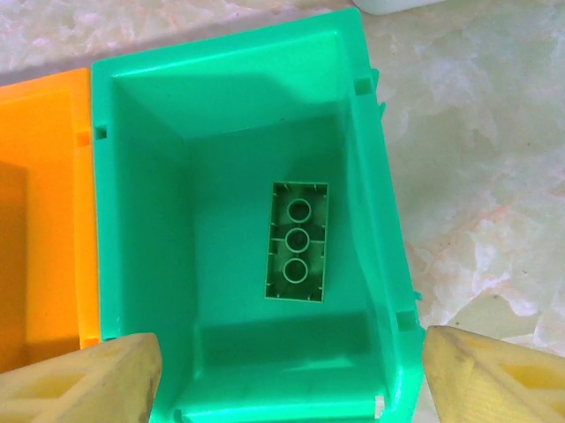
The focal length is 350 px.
Q: Please report the distance between the lens and the green lego.
[1] 0.086 metres [2] 0.187 metres
A: 2
Q: does the gripper need to shift right to line up with the green bin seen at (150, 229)
[1] Yes [2] No
A: 2
Q: how far is the green bin in front of gripper along the direction its pointing
[1] 0.081 metres [2] 0.130 metres
A: 1
Q: Estimate the left/right move needed to align the gripper with the green lego.
A: 0.004 metres to the right.
